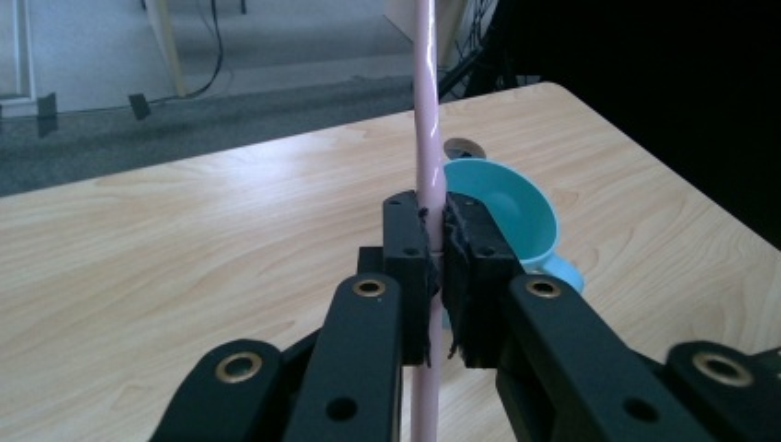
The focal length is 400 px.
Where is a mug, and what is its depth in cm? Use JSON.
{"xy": [481, 179], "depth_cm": 28.3}
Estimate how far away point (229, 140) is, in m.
1.327
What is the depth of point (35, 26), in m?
1.523
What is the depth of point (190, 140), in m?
1.292
